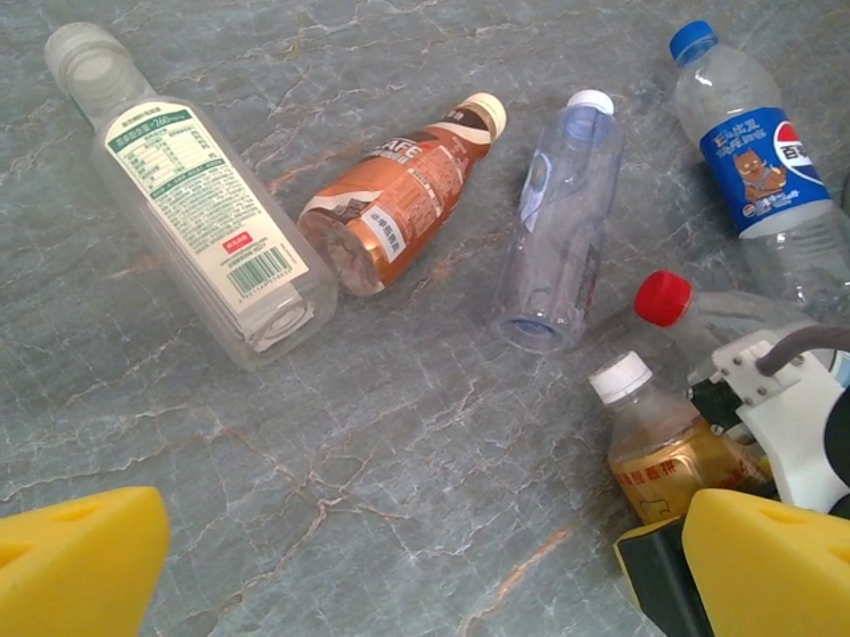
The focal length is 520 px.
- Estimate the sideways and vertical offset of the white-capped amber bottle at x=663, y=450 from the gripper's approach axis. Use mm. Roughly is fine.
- right 121 mm, then down 103 mm
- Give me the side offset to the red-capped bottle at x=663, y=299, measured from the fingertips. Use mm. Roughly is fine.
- right 135 mm
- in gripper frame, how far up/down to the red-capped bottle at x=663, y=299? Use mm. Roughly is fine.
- down 46 mm
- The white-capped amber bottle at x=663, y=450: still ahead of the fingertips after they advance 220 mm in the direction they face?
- no
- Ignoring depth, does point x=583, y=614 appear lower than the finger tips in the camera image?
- yes
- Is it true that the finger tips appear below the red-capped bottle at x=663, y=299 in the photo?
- yes
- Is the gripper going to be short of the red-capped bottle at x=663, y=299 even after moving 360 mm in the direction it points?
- no
